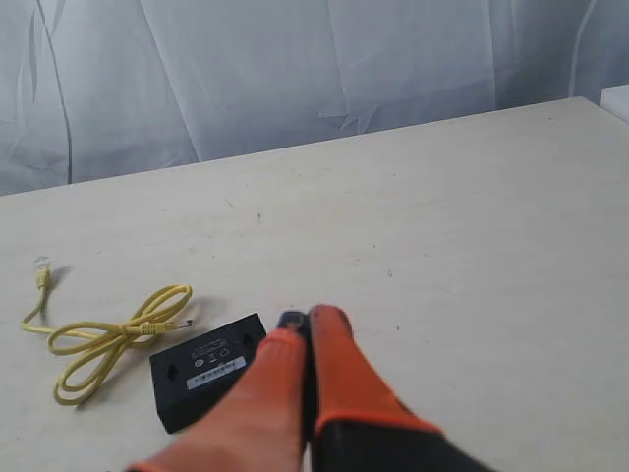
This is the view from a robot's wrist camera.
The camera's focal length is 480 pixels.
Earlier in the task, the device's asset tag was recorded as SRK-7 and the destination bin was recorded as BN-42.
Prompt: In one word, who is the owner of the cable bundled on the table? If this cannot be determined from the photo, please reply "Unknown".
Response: Unknown

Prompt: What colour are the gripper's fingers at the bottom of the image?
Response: The gripper's fingers are orange-red and black.

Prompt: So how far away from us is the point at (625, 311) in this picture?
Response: Roughly 0.34 m

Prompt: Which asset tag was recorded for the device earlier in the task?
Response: Asset tag SRK-7

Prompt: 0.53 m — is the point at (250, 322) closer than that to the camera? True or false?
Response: True

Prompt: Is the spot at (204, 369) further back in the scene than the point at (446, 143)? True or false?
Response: False

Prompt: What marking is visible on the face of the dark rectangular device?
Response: A white label with printed text

